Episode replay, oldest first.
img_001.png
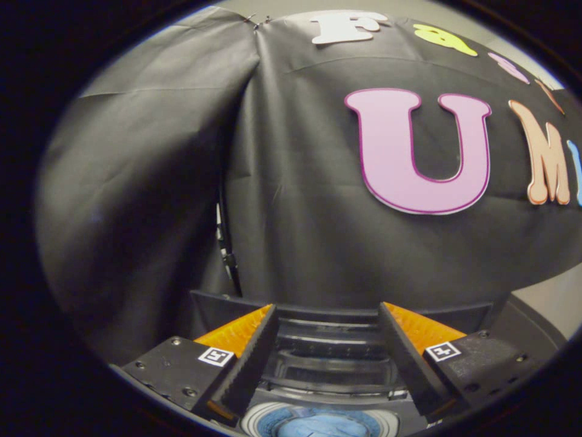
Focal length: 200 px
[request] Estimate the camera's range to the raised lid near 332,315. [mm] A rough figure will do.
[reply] 151
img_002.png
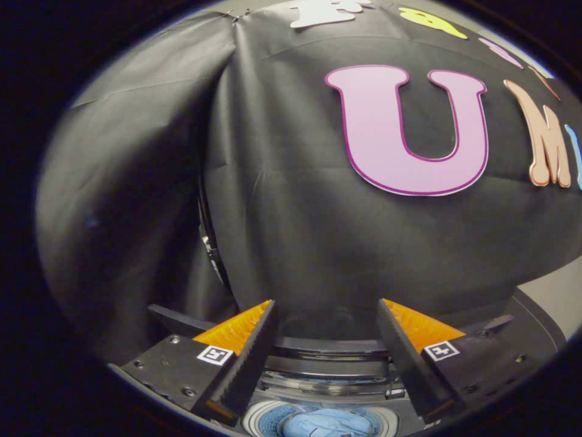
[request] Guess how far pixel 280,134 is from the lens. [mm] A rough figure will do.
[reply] 324
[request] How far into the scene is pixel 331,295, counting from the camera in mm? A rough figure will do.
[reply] 362
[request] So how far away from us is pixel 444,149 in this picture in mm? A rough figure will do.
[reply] 227
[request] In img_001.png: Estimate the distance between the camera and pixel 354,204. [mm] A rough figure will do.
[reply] 346
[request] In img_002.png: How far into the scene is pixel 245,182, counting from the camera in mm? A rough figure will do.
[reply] 342
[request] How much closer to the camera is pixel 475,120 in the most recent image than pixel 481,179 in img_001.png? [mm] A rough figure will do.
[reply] 49
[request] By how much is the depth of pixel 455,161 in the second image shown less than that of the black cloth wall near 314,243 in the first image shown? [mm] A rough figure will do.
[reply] 160
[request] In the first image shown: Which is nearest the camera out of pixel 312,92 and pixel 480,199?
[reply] pixel 480,199
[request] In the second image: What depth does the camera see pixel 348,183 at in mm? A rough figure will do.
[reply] 311
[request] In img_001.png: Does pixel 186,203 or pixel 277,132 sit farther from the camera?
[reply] pixel 277,132
